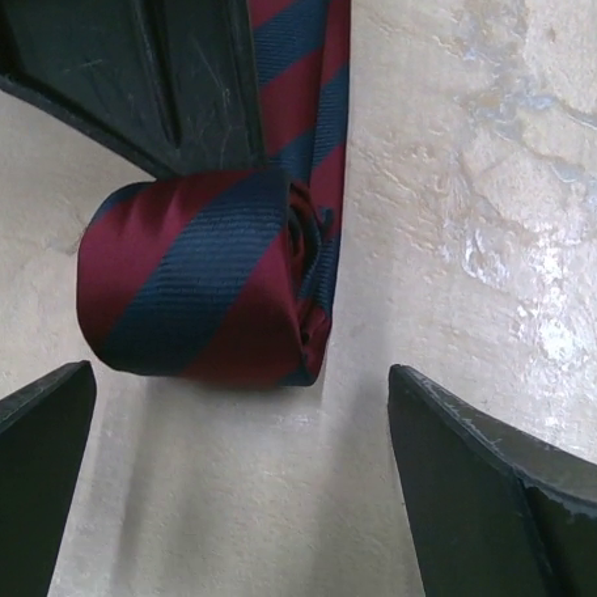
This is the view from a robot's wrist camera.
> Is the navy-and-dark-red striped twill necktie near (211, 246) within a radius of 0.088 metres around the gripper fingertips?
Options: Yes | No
Yes
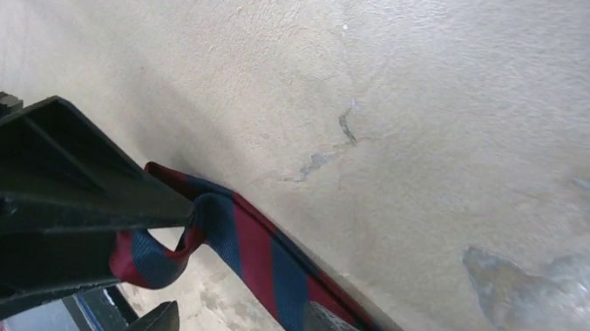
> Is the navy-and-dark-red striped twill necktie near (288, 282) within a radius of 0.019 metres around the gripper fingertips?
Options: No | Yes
No
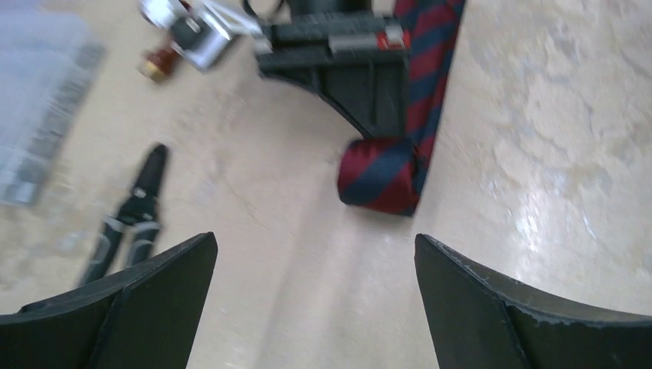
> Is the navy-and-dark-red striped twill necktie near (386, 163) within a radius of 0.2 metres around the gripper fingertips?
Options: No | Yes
Yes
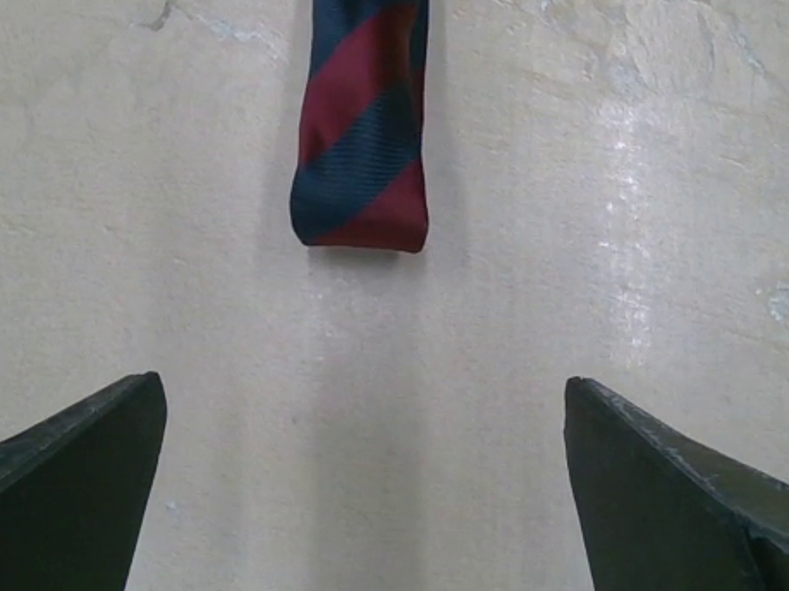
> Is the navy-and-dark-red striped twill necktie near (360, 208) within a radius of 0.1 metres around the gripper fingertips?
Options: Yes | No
Yes
